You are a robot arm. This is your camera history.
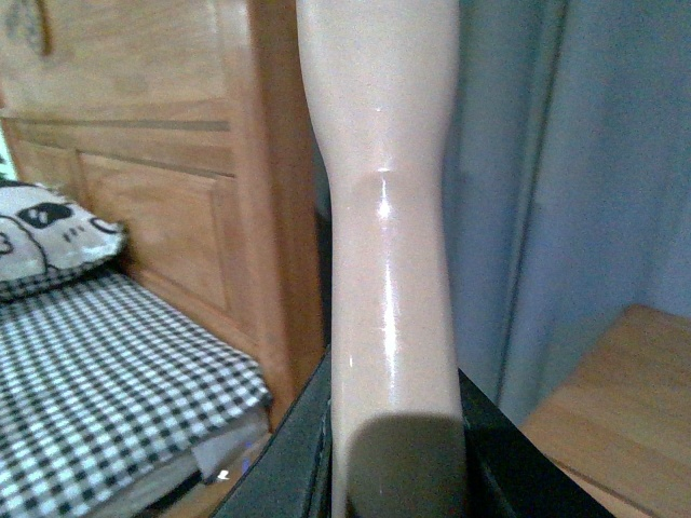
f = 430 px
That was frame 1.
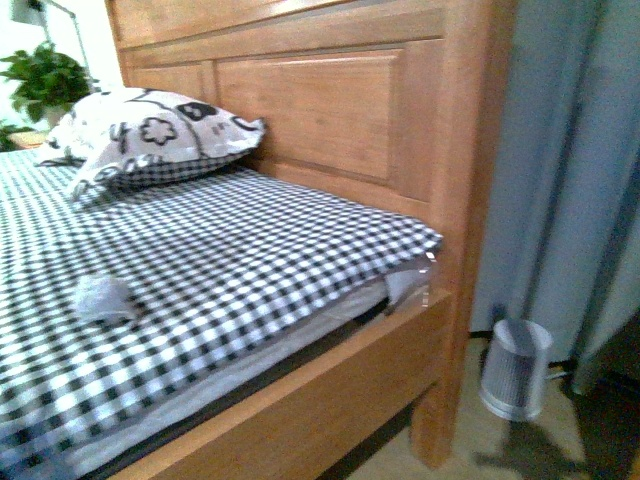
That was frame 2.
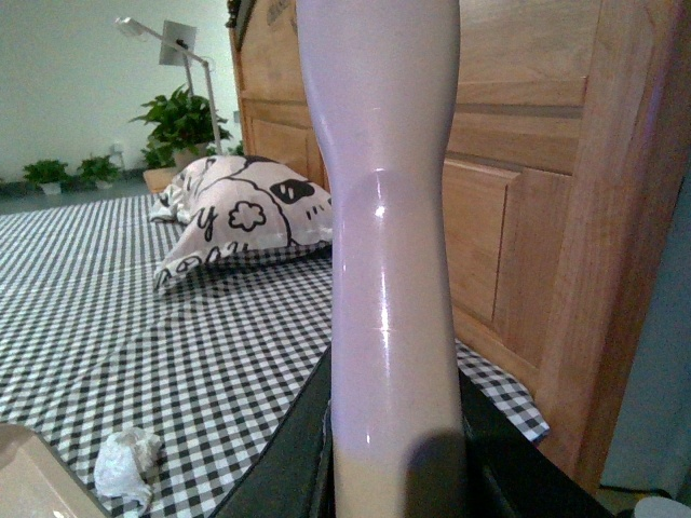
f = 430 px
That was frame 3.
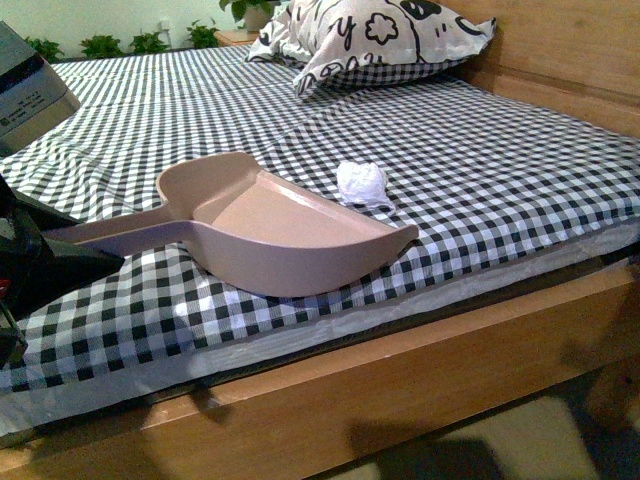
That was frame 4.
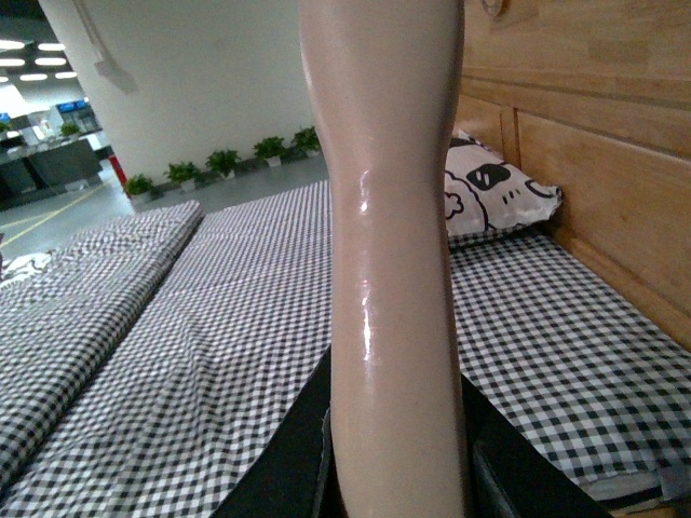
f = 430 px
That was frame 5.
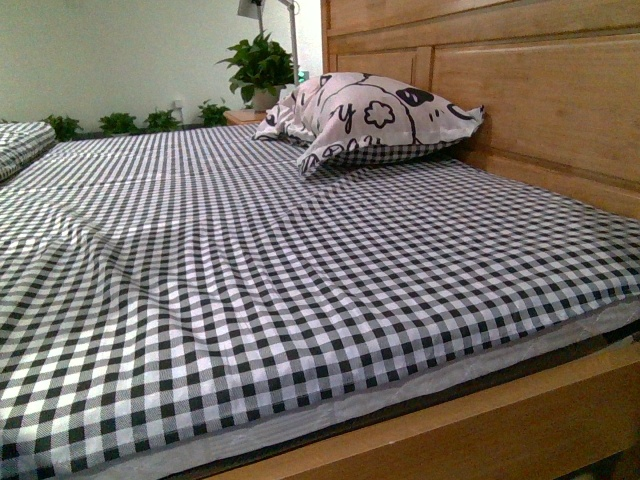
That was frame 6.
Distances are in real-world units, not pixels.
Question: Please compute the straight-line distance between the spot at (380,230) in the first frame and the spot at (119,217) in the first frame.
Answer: 804 millimeters

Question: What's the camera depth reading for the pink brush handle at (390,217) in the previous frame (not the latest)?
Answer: 83 millimeters

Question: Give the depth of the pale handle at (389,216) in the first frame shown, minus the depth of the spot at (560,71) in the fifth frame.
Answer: -606 millimeters

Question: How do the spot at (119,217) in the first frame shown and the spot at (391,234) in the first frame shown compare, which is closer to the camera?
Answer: the spot at (391,234) in the first frame shown

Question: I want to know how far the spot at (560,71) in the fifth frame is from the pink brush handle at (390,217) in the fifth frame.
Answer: 759 millimeters

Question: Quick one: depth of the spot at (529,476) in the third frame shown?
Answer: 62 millimeters

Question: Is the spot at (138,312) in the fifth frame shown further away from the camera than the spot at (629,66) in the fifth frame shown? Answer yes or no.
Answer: yes

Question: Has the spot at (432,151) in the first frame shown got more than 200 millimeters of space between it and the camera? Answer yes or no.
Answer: no

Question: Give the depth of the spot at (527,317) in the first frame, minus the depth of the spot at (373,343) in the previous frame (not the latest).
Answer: 729 millimeters

